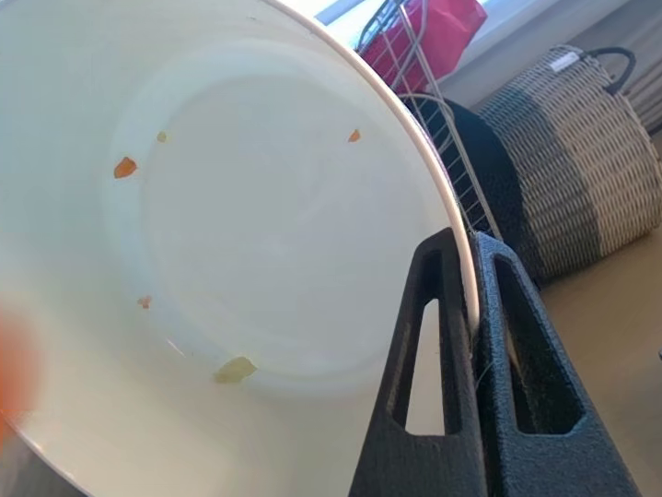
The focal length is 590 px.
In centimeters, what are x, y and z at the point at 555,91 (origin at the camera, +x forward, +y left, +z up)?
(102.3, -40.0, 28.0)

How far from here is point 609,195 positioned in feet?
3.221

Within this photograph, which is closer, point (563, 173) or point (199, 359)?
point (199, 359)

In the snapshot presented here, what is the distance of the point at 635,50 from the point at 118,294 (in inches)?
47.04

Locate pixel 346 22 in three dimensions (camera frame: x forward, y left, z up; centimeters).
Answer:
(141.7, -4.0, 52.7)

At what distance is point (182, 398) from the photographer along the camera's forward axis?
187 mm

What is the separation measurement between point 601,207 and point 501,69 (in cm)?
31.4

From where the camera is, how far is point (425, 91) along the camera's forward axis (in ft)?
3.061

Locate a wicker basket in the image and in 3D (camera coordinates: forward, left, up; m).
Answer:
[582,159], at (0.981, -0.433, 0.153)

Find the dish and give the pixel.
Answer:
(194,261)

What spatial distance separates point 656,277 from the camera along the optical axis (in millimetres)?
970

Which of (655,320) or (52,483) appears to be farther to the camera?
(655,320)

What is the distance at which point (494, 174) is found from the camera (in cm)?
96.8

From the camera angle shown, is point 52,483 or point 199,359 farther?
point 52,483

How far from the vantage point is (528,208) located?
996 mm

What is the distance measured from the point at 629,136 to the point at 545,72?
7.71 inches

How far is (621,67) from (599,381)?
568mm

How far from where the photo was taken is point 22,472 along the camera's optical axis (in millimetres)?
712

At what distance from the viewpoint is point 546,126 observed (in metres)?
1.006
